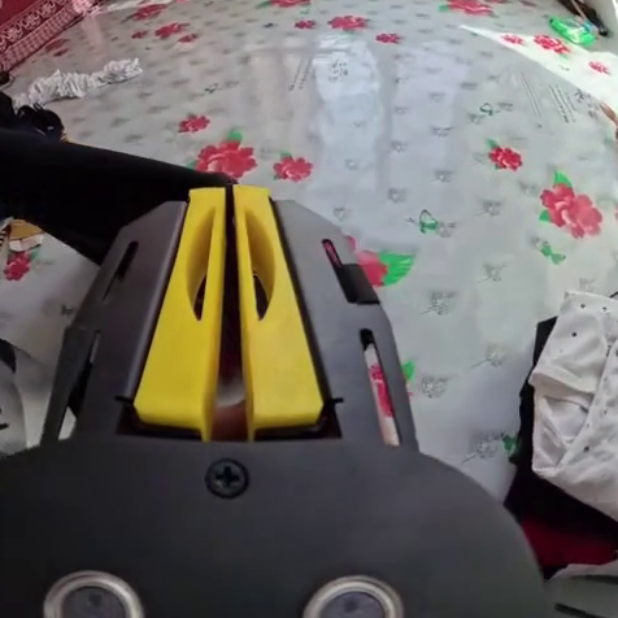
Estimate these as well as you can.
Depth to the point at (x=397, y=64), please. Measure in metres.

Approx. 0.967 m.

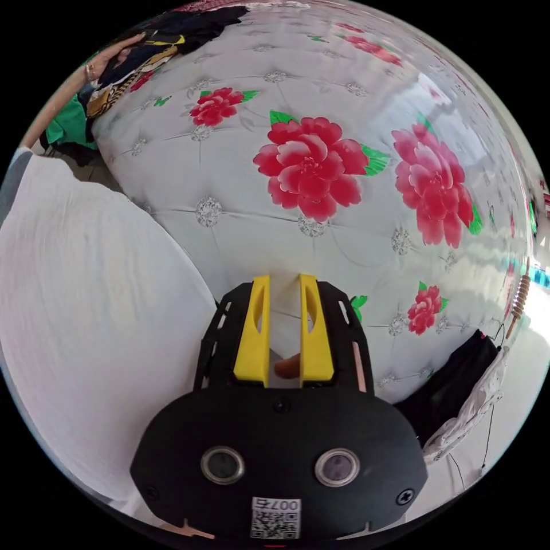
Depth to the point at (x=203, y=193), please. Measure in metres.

Approx. 0.175 m.

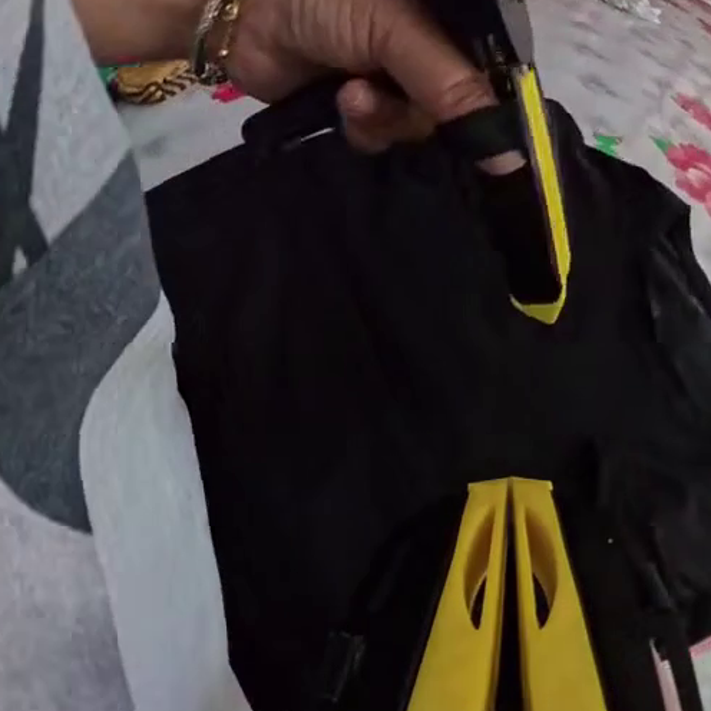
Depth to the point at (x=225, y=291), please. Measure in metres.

Approx. 0.310 m.

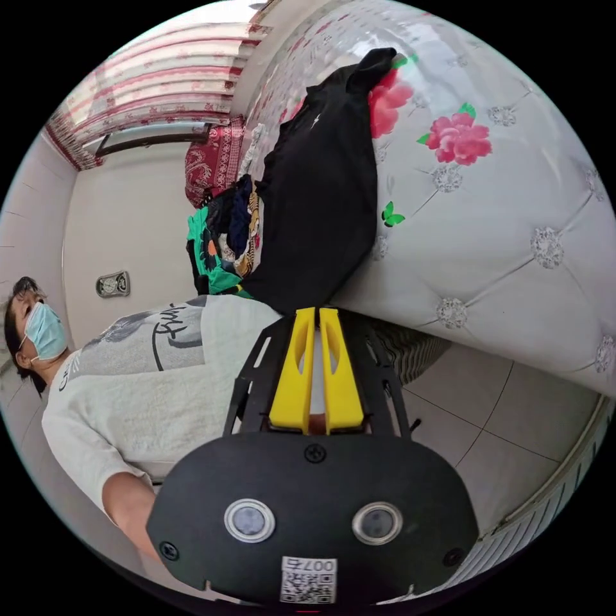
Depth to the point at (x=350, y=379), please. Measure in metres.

Approx. 0.072 m.

